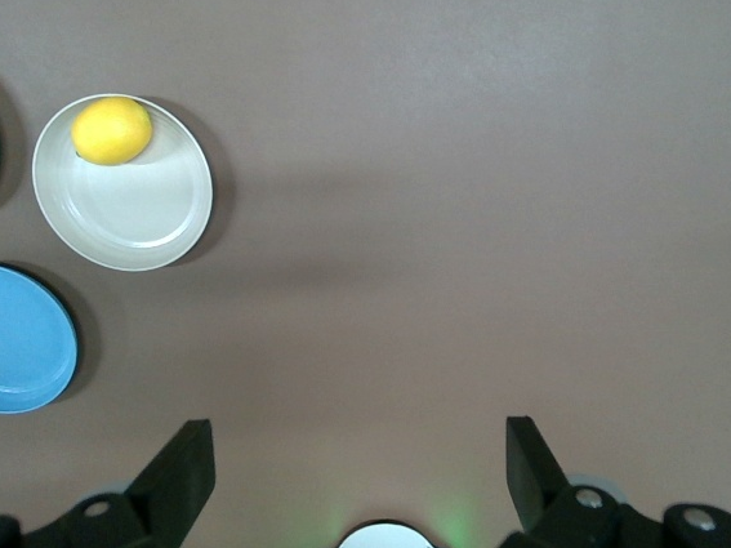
If the left arm grips the lemon located at (111, 130) across its width and the right arm grips the plate located at (130, 215) the same way, which arm's gripper is open narrower, left arm or right arm? Return JSON.
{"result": "left arm"}
If the photo were flipped horizontally, which side would the lemon located at (111, 130) be on, left or right? Return JSON.
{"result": "right"}
If only a small patch of counter is free, is the lemon located at (111, 130) the worse one to put there rather than the plate located at (130, 215)? Return JSON.
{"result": "no"}
